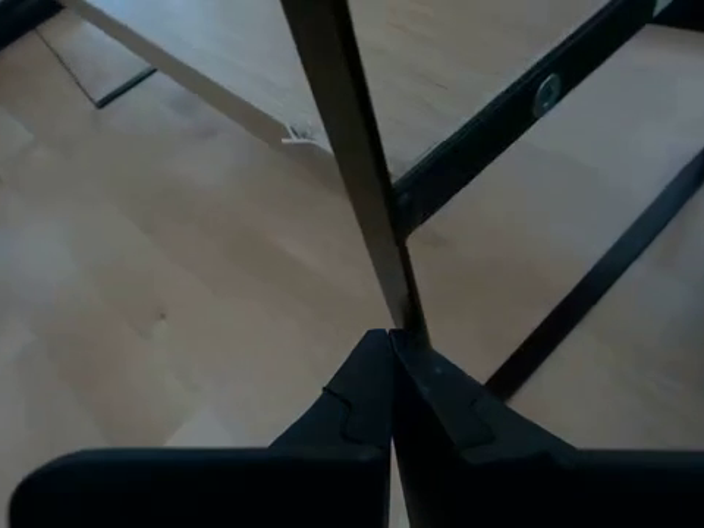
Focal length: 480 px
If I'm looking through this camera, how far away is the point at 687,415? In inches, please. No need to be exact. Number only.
7
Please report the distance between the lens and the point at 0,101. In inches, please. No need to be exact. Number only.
18
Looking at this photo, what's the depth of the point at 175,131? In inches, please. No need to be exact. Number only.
14
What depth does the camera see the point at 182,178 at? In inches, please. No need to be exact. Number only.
13
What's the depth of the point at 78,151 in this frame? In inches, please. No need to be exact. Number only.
15
